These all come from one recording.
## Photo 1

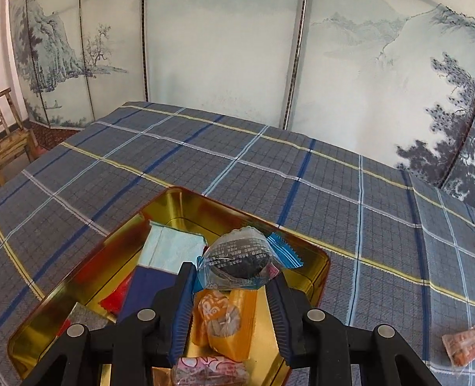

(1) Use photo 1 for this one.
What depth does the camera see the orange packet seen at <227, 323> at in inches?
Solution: Maybe 6 inches.
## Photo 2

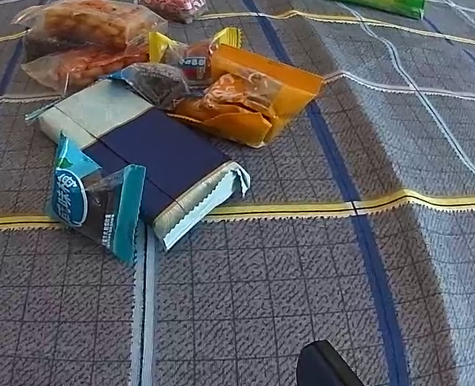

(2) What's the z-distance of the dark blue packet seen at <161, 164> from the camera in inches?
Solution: I'd estimate 8 inches.
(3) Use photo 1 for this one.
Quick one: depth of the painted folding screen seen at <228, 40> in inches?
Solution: 22 inches, roughly.
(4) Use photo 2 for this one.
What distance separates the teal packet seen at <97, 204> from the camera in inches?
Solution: 6 inches from the camera.
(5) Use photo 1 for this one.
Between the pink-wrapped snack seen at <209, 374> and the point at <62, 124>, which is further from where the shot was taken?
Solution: Probably the point at <62, 124>.
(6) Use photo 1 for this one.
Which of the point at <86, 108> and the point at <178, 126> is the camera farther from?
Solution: I'd go with the point at <86, 108>.
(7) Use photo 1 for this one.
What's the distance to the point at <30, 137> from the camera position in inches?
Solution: About 49 inches from the camera.
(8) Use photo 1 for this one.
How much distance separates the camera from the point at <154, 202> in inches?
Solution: Roughly 9 inches.
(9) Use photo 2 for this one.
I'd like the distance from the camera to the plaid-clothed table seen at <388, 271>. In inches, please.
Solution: That's 7 inches.
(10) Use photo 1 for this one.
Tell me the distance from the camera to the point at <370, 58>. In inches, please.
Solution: About 18 inches from the camera.
